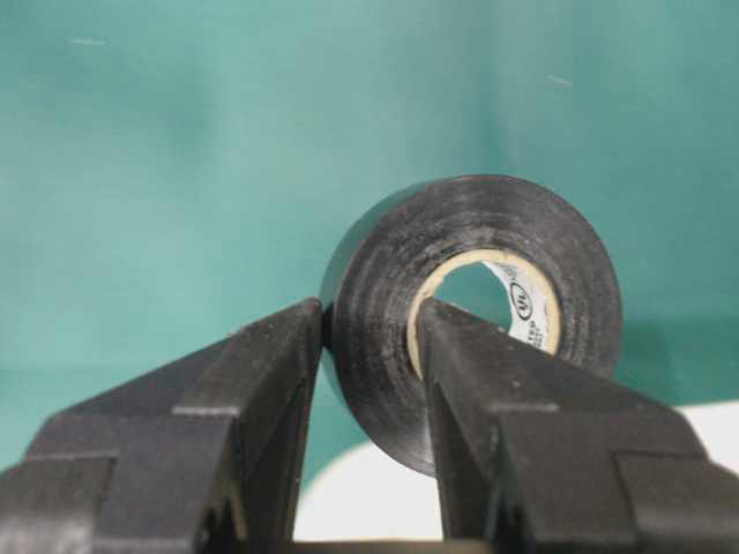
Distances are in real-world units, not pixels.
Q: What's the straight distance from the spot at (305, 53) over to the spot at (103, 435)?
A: 22 centimetres
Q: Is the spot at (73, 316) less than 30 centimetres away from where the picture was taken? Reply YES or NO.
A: YES
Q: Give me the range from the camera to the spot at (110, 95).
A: 26 centimetres
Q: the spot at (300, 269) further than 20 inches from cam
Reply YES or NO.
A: NO
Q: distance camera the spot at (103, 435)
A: 8 centimetres
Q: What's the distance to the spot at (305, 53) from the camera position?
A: 28 centimetres
